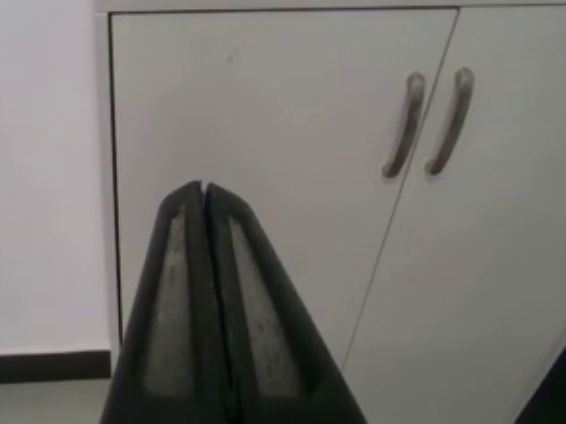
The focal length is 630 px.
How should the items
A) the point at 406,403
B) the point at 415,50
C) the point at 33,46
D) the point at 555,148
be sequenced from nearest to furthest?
the point at 415,50
the point at 555,148
the point at 33,46
the point at 406,403

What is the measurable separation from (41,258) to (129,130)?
458 mm

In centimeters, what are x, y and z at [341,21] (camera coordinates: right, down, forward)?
(3.4, -12.2, 42.1)

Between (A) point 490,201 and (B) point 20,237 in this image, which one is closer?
(A) point 490,201

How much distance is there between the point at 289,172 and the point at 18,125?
367 mm

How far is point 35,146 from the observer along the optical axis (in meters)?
0.70

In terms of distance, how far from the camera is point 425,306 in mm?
635

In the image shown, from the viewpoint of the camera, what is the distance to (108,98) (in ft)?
1.30

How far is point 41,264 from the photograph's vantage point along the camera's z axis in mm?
809

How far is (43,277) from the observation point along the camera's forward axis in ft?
2.71

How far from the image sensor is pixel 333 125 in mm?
471

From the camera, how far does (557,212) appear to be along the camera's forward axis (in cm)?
59.4

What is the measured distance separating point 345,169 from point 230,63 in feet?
0.44

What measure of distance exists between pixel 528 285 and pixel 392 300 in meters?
0.13

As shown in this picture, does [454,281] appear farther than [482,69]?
Yes

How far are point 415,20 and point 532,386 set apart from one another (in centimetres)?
49.4

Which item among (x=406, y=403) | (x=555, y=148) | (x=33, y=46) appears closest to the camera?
(x=555, y=148)

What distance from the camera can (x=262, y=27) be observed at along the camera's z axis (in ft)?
1.33

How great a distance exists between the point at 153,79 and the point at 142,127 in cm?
3.6

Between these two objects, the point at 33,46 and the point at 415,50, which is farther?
the point at 33,46

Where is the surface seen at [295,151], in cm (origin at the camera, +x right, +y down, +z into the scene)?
(0.6, -4.4, 47.6)

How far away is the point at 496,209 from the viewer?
573 millimetres

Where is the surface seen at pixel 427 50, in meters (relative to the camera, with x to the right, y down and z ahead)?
(0.094, -0.109, 0.455)
